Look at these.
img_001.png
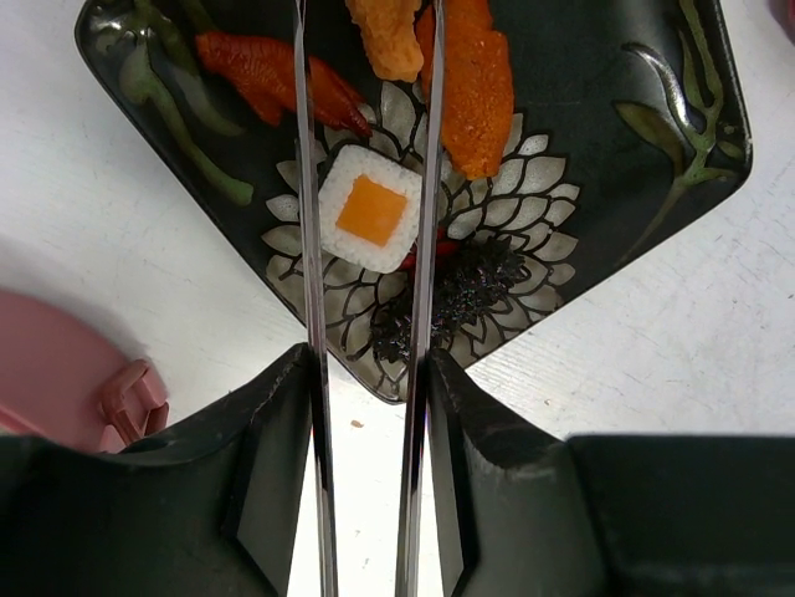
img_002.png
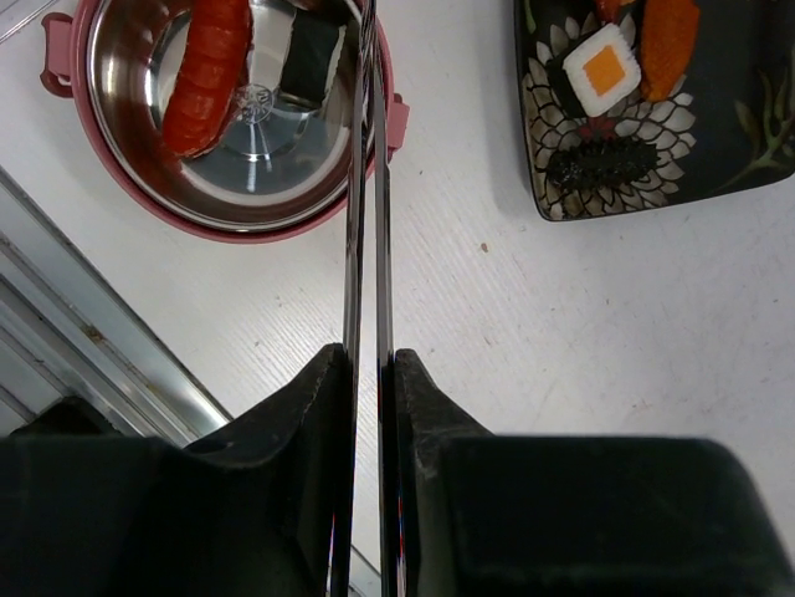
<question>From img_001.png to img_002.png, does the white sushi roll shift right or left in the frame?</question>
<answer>right</answer>
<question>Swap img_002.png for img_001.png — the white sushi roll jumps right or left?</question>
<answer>left</answer>
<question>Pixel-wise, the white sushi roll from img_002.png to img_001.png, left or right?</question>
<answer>left</answer>
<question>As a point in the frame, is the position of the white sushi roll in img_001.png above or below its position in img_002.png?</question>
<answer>below</answer>
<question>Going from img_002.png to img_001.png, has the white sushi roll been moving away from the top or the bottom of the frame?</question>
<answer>the top</answer>
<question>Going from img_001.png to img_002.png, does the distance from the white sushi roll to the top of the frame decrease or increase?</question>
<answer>decrease</answer>
